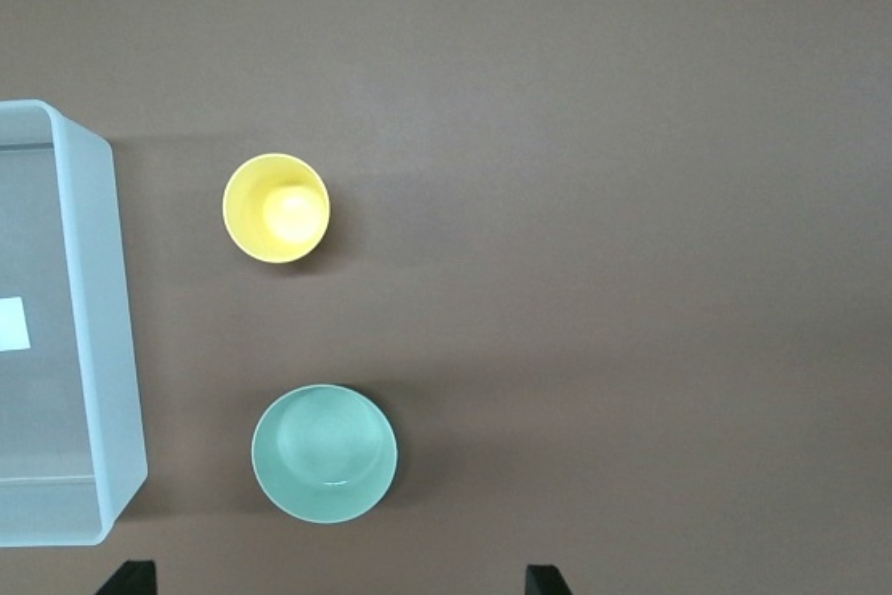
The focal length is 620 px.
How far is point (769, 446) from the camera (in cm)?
55.0
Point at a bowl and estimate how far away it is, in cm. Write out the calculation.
Pixel: (323, 451)
Opposite edges: (252, 453), (397, 453)
Size in pixels = 397 - 252 = 145 px
Actual size: about 12.3 cm
Depth = focal length * actual size / size in pixels = 620 * 12.3 / 145 = 52.6 cm
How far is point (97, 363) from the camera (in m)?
0.46
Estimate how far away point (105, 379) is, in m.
0.48
